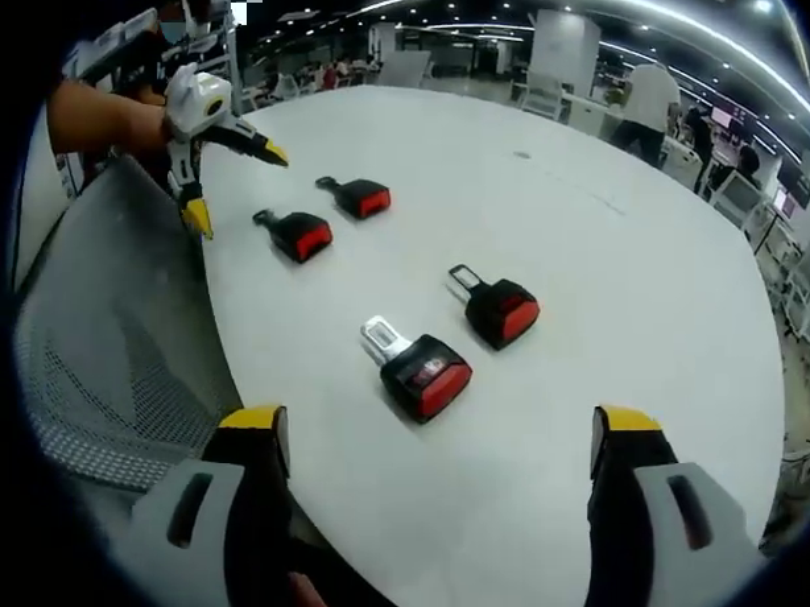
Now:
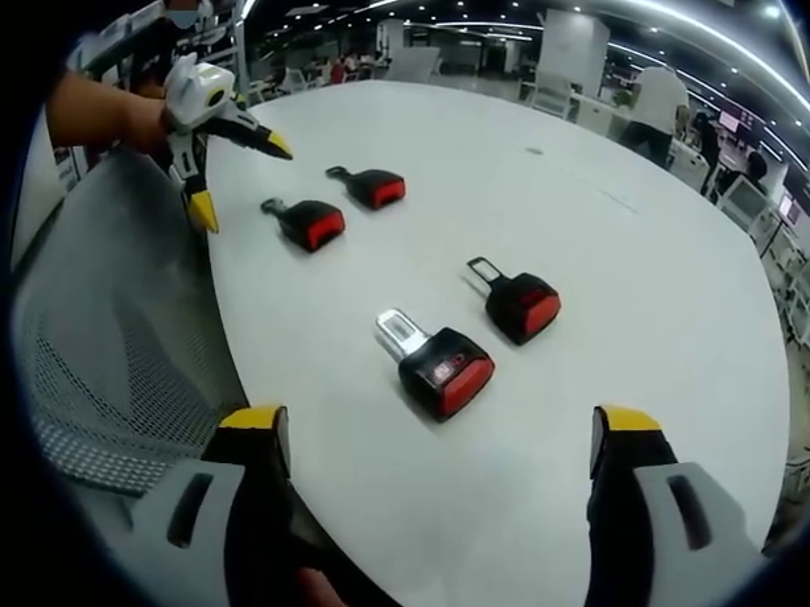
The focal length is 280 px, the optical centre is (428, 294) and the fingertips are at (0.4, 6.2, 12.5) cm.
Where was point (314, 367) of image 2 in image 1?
[305, 373]
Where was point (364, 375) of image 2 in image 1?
[351, 380]
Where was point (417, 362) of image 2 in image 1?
[398, 367]
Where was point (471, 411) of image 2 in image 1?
[450, 413]
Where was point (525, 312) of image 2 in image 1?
[503, 318]
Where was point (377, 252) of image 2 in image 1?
[364, 262]
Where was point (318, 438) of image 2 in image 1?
[310, 441]
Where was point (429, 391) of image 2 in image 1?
[408, 395]
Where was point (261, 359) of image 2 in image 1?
[256, 365]
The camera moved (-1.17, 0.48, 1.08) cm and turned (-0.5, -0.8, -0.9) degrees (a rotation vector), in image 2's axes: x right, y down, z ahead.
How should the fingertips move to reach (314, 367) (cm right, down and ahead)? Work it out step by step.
Same point in image 1: (305, 373)
Lens distortion: small
Corrected for the turn = (305, 373) rotated by (0.5, 0.8, 0.9) degrees = (309, 368)
Parallax in x = 309 - 314 = -5 px, too small to triangulate
Depth by eye ≈ 19.5 cm
Right of the camera ≈ -8.6 cm
Down from the camera ≈ 5.6 cm
Offset = (right, down, depth) - fingertips = (-8.6, 5.6, 19.5) - (0.4, 6.2, 12.5) = (-9.0, -0.6, 7.0) cm
Between the fingers? no
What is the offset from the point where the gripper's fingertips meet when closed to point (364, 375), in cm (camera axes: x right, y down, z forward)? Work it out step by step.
Same point in image 1: (351, 380)
Lens distortion: too large to triangulate
Depth by eye ≈ 19.5 cm
Right of the camera ≈ -4.7 cm
Down from the camera ≈ 5.9 cm
Offset = (right, down, depth) - fingertips = (-4.7, 5.9, 19.5) - (0.4, 6.2, 12.5) = (-5.1, -0.3, 7.0) cm
Between the fingers? no
